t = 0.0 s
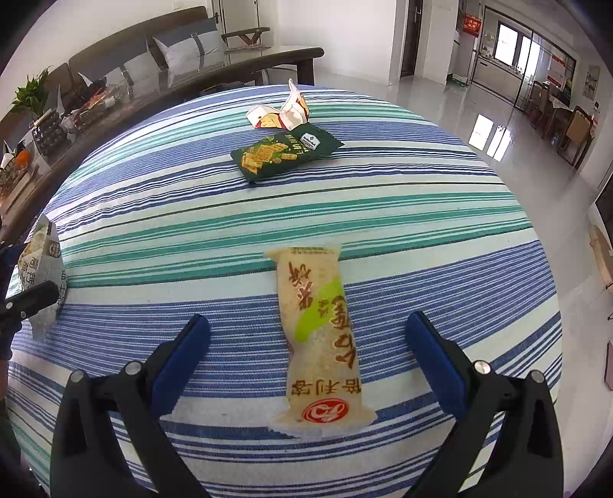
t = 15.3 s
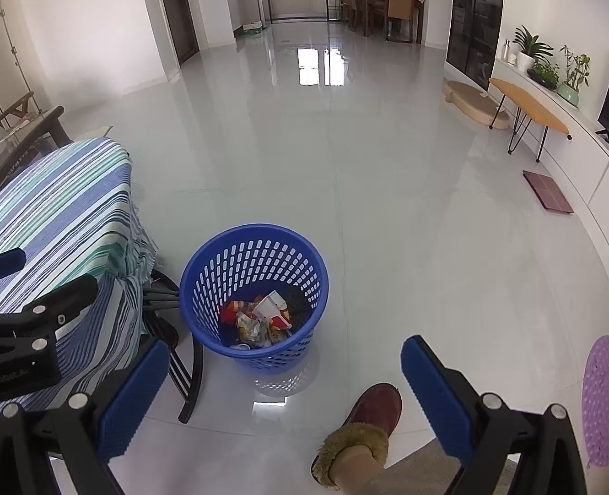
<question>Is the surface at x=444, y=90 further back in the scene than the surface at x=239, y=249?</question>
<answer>yep</answer>
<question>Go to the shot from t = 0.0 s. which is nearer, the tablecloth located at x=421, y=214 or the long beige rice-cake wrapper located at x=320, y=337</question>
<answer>the long beige rice-cake wrapper</answer>
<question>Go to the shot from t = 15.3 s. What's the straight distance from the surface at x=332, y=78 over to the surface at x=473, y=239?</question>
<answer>1562 mm</answer>
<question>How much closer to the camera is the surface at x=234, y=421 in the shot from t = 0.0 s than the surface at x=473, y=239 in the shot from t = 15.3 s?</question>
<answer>756 mm</answer>
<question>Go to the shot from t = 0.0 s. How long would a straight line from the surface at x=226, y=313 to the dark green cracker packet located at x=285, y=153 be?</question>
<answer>128 mm</answer>
